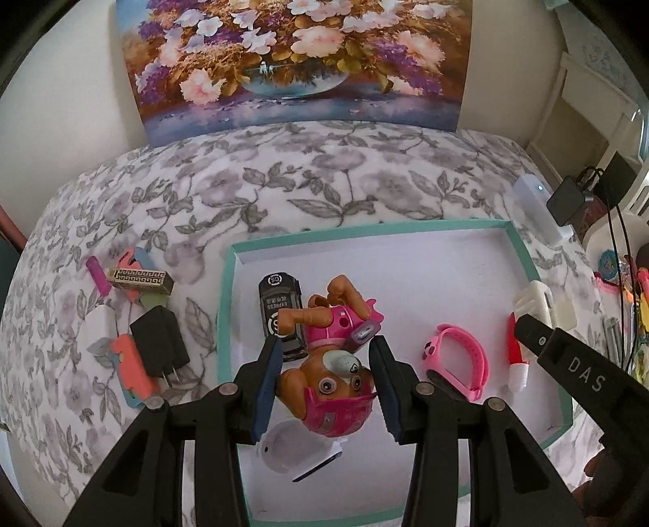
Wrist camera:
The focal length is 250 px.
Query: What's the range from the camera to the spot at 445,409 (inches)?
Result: About 2.5 inches.
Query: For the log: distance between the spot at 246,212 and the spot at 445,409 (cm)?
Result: About 26.0 centimeters.
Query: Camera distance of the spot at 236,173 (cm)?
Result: About 29.6 centimeters.
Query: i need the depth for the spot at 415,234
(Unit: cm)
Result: About 22.1 centimeters.
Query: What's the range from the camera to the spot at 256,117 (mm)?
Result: About 349 millimeters.
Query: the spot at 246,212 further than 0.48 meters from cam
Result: Nope.
